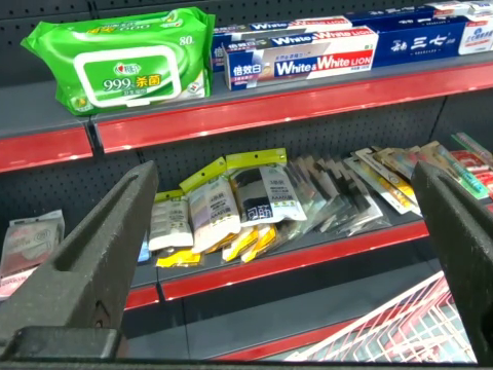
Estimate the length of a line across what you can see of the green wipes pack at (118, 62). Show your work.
Physical size ~ 18.3 cm
Edges: (51, 69), (208, 54)
Size in the image = sqrt((208 - 51)**2 + (69 - 54)**2) = 158 px
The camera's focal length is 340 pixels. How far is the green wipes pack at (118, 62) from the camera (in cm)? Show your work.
Distance = focal length * physical size / size in the image = 340 * 18.3 / 158 = 39.4 cm
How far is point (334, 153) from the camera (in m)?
0.959
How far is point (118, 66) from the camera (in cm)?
40.0
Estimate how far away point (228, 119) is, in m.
0.470
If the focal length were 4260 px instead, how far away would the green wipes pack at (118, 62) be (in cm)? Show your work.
Distance = focal length * physical size / size in the image = 4260 * 18.3 / 158 = 493.4 cm
